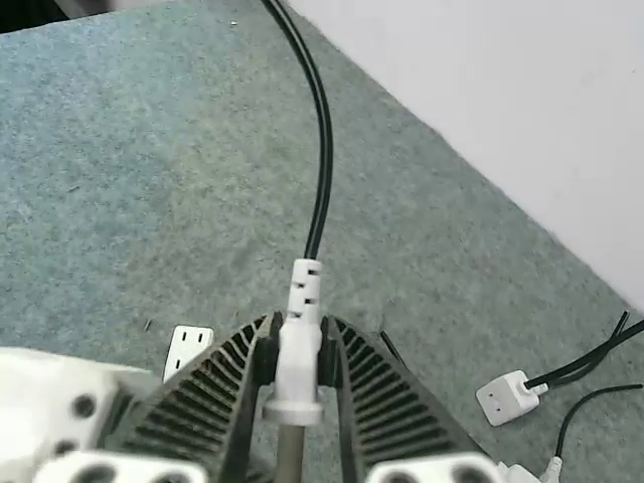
Which one is less deep in the scene, the white two-prong plug at (x=303, y=294) or the spot at (x=455, y=234)?
the white two-prong plug at (x=303, y=294)
how far the white two-prong plug at (x=303, y=294) from the spot at (x=472, y=326)
Measure in centimeters.
33.6 centimeters
Tell me the distance between the spot at (x=455, y=234) and the spot at (x=394, y=316). Measure in centimeters.
12.7 centimeters
How much distance separates the camera from the spot at (x=394, y=316) in centimeters?
41.3 centimeters
